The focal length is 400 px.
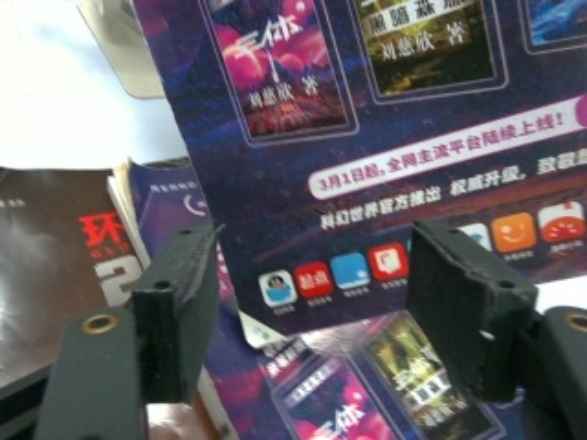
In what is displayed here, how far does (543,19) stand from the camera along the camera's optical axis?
123mm

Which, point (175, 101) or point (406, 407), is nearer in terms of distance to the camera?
point (175, 101)

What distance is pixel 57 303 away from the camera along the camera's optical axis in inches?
6.15

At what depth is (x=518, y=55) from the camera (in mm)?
127

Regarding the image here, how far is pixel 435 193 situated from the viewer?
14.3 centimetres

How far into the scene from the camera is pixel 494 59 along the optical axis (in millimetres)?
128

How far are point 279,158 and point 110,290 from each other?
0.303ft

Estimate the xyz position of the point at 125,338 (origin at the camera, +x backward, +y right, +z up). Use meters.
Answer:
(-0.062, -0.027, -0.019)

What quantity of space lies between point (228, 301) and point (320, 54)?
0.348 feet

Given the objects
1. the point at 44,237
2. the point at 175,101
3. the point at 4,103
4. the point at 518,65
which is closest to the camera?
the point at 518,65

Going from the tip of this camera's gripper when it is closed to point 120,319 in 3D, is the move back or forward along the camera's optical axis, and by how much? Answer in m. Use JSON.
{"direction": "back", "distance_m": 0.048}

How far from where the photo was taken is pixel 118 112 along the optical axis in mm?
249

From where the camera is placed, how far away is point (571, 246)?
0.140 metres

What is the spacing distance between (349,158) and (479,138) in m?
0.044

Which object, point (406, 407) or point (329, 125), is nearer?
point (329, 125)

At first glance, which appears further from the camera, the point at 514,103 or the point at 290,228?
the point at 290,228

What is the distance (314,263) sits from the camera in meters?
0.156

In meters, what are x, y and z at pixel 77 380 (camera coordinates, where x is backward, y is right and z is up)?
(-0.053, -0.029, -0.022)

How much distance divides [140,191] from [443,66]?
140 millimetres

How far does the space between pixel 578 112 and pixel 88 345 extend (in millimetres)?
150

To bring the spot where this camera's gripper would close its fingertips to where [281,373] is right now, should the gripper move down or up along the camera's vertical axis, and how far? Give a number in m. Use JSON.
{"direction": "down", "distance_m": 0.055}

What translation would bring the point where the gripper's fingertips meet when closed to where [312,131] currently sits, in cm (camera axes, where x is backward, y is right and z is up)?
(-3.0, 0.1, 4.0)

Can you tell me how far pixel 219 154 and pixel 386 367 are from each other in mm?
120

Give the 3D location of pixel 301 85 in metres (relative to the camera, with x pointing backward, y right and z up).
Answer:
(-0.141, 0.003, 0.048)

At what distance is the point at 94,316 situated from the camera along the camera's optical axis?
0.067 m

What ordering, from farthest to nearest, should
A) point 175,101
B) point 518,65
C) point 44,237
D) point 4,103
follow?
point 4,103 > point 44,237 > point 175,101 > point 518,65

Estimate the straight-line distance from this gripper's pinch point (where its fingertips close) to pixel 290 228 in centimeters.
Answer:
4.1
